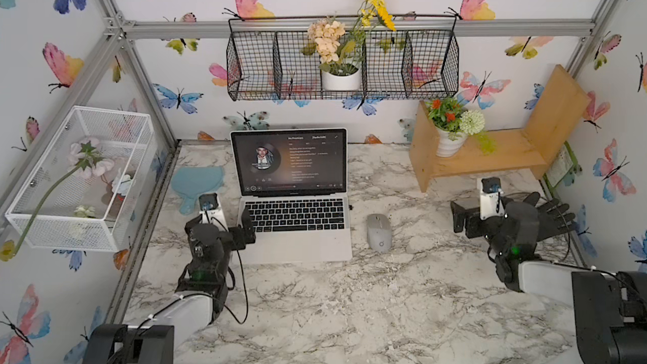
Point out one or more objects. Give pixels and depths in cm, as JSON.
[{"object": "white ribbed flower pot", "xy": [448, 144], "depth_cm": 102.0}, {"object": "white pot with beige flowers", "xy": [339, 65], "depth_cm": 90.8}, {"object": "pink artificial flower with stem", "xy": [85, 156], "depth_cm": 73.0}, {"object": "green artificial plant with flowers", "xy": [447, 115], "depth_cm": 97.4}]
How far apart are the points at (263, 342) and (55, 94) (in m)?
0.680
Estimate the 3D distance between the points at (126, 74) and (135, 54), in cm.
6.0
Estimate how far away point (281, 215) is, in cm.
104.8
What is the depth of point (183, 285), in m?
0.697
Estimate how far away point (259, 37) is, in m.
0.954
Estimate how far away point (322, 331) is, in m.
0.860
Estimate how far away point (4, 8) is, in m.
0.665
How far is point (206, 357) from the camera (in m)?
0.828
